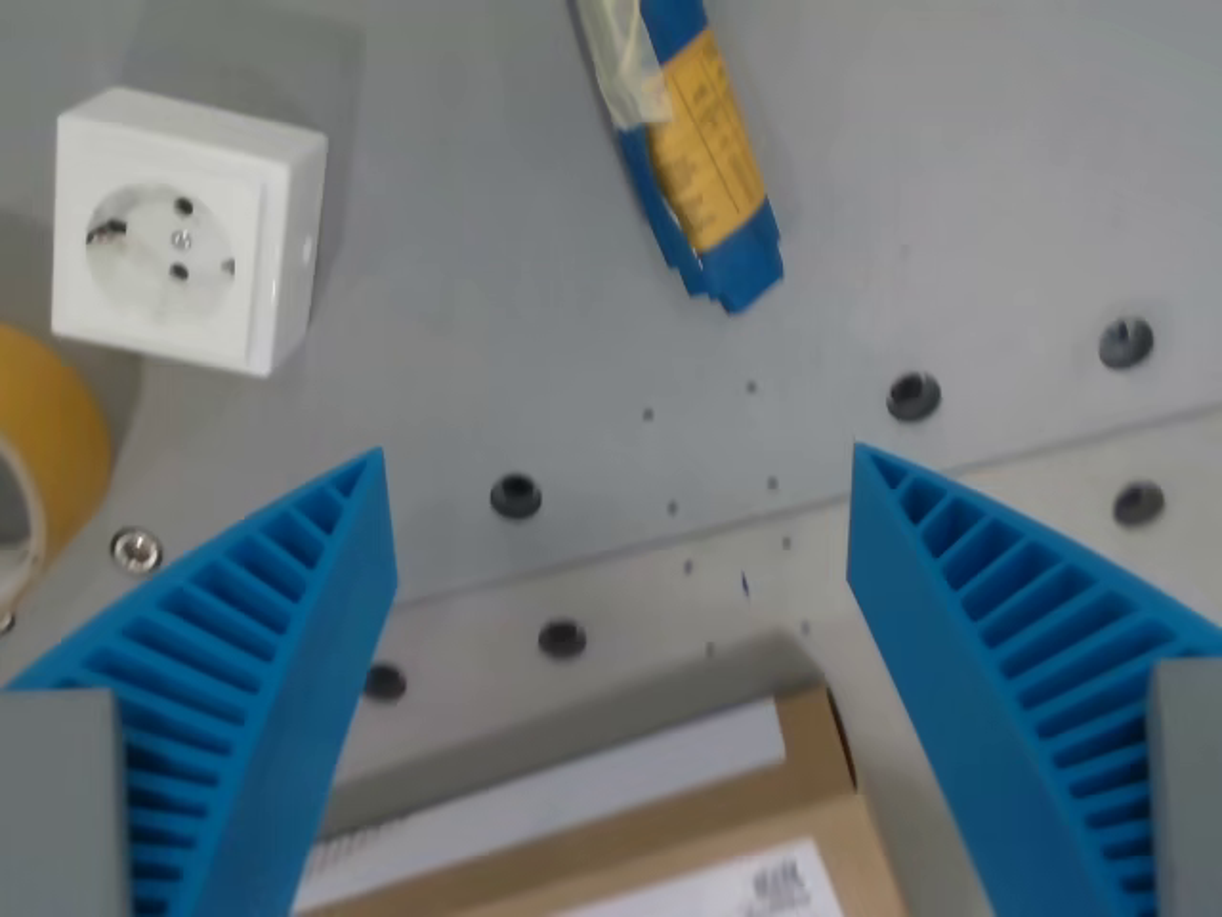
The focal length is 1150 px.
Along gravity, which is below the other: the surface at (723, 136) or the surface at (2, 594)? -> The surface at (723, 136)
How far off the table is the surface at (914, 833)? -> 0.0 centimetres
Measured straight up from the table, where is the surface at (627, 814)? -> 4.3 centimetres
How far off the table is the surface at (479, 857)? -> 4.2 centimetres
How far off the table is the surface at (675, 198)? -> 3.4 centimetres
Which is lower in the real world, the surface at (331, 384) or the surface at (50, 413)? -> The surface at (331, 384)
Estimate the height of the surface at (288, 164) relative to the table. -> 4.2 centimetres
